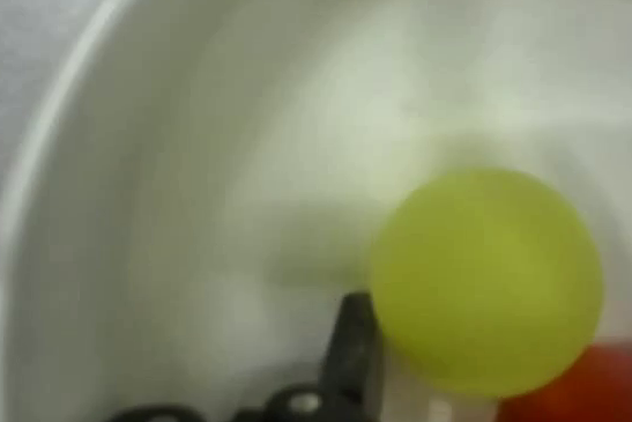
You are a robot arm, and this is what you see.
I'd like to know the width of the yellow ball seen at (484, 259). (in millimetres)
40 millimetres
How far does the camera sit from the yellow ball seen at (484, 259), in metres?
0.141 metres
